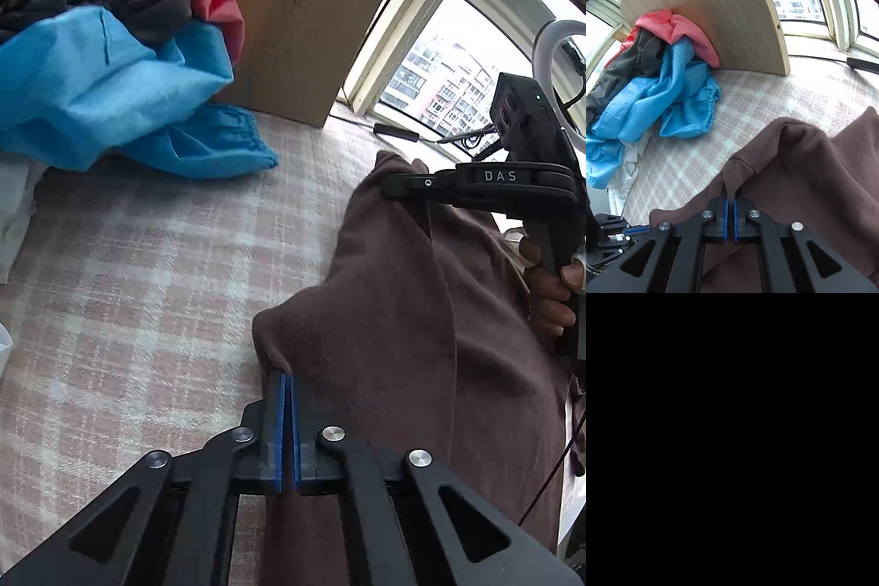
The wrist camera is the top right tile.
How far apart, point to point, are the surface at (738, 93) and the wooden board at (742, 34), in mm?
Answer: Just about 100 millimetres.
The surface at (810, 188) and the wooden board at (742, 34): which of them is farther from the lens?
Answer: the wooden board at (742, 34)
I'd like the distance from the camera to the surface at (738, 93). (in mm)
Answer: 216 millimetres from the camera.
